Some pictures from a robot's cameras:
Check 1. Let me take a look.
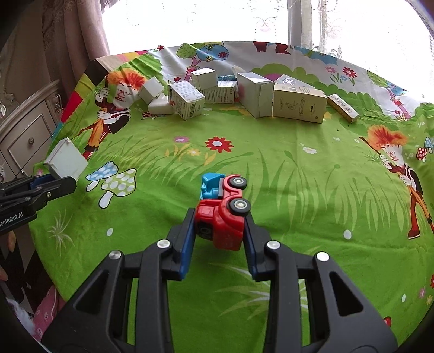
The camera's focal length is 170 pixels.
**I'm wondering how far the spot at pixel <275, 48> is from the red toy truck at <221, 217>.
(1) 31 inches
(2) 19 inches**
2

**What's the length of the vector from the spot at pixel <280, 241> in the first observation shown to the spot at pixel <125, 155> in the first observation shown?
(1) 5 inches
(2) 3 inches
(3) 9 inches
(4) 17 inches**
3

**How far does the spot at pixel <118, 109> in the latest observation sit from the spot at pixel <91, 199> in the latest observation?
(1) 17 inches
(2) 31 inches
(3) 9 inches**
3

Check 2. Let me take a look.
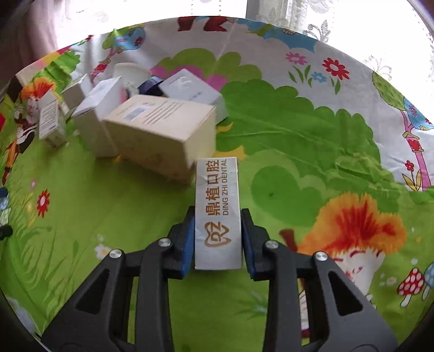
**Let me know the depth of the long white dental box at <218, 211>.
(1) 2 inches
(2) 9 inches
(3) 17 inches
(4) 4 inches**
4

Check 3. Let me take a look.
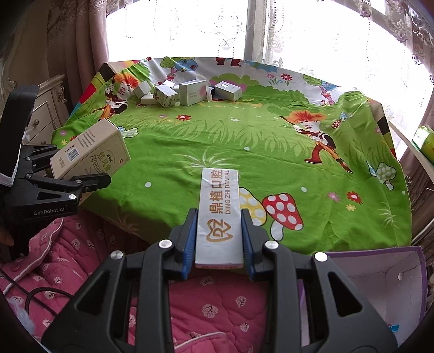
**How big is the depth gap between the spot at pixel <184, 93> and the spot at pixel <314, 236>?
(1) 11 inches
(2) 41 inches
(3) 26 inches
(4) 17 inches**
1

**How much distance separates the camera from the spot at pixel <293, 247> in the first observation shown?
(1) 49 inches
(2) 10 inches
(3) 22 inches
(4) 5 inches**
4

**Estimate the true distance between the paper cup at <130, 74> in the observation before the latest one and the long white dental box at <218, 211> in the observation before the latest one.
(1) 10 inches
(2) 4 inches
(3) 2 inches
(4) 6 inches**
1

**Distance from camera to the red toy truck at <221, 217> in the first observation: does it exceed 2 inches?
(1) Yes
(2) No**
1

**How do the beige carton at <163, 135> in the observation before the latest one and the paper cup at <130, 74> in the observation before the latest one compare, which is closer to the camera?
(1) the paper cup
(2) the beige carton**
2

